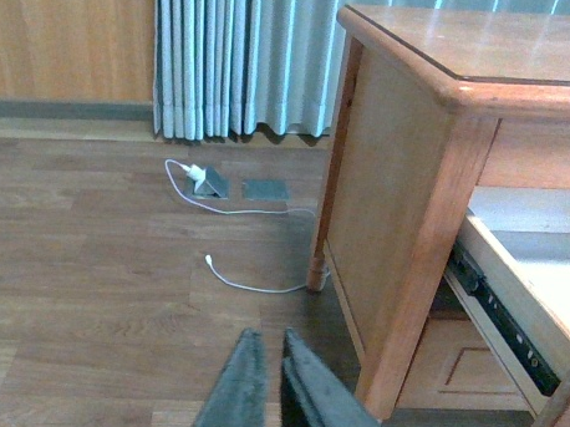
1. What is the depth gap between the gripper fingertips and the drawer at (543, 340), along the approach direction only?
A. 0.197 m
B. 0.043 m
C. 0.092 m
A.
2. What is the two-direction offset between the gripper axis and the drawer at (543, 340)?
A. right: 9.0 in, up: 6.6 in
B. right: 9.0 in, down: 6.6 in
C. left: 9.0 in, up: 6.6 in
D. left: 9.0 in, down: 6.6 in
B.
